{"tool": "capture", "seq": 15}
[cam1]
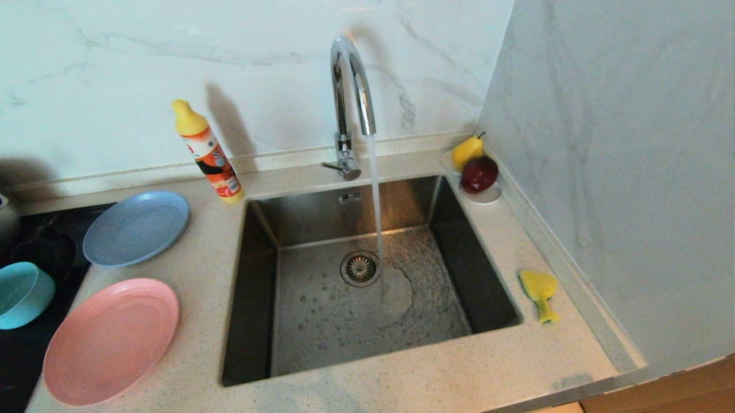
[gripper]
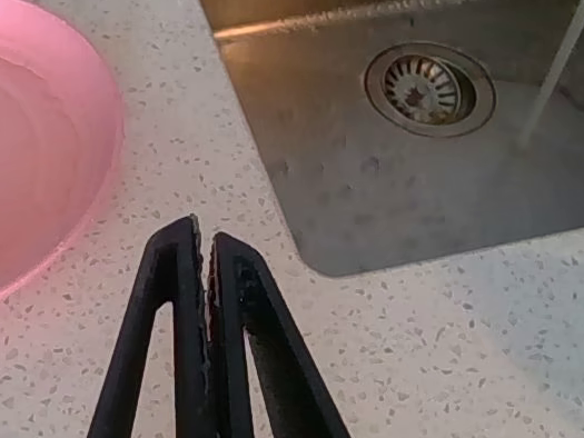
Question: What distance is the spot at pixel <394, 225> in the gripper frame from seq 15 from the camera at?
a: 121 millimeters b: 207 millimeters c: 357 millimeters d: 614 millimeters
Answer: d: 614 millimeters

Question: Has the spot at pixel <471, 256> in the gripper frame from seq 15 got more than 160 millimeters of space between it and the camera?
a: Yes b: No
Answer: a: Yes

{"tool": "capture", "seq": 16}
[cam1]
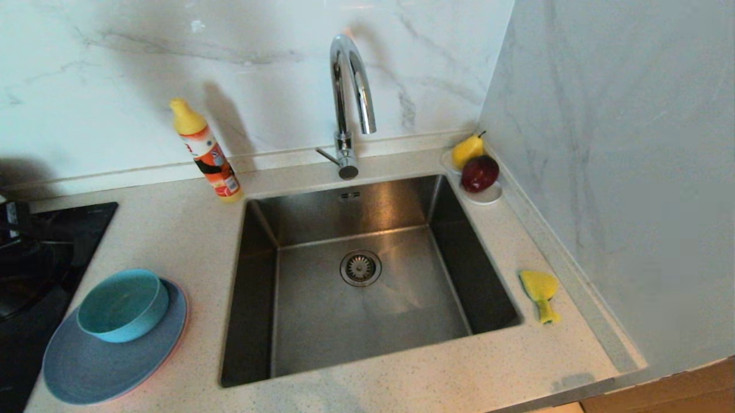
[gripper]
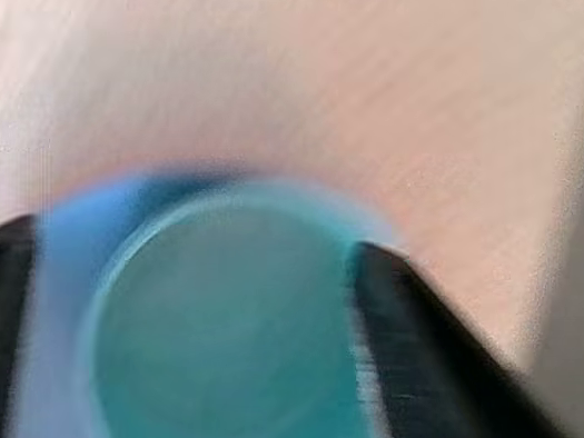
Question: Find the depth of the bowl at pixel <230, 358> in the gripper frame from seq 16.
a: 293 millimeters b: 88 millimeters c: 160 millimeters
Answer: a: 293 millimeters

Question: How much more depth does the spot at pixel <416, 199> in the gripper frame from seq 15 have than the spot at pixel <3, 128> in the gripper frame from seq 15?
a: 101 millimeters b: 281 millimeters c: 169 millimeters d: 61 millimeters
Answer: b: 281 millimeters

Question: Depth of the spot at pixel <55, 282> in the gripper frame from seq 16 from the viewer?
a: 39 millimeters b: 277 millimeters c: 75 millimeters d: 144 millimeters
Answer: b: 277 millimeters

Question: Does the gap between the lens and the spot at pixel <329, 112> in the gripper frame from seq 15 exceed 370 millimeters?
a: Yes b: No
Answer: a: Yes

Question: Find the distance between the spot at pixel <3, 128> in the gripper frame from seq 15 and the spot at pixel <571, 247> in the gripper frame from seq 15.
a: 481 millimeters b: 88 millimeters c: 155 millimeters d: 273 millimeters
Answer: d: 273 millimeters

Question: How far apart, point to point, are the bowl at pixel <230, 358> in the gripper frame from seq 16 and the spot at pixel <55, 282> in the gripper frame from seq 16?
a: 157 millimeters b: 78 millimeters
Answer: b: 78 millimeters

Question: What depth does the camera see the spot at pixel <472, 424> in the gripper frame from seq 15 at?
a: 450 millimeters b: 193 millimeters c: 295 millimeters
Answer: c: 295 millimeters

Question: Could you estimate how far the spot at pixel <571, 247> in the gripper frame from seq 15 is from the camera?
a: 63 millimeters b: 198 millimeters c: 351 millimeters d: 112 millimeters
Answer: c: 351 millimeters

